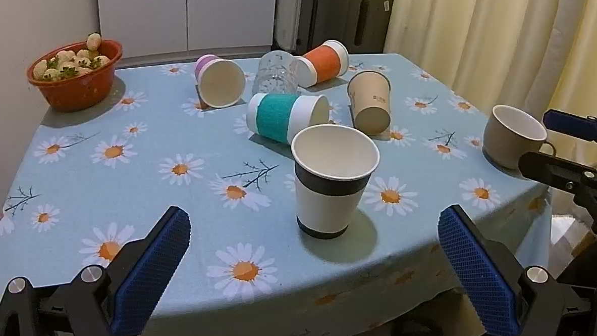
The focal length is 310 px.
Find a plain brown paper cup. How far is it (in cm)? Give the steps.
Pixel: (369, 102)
Edges: (350, 103), (390, 103)
Apparent size = 390 - 350 = 40 px
Actual size ~ 5.8 cm
Depth = focal length * actual size / apparent size = 310 * 5.8 / 40 = 45.0 cm
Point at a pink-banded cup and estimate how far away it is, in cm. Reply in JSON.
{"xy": [220, 81], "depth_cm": 45.1}
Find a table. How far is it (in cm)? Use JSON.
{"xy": [78, 189], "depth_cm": 27.7}
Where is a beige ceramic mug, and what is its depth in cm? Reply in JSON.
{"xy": [514, 136], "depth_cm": 37.6}
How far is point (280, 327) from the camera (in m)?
0.27
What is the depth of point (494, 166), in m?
0.42
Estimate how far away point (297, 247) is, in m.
0.28
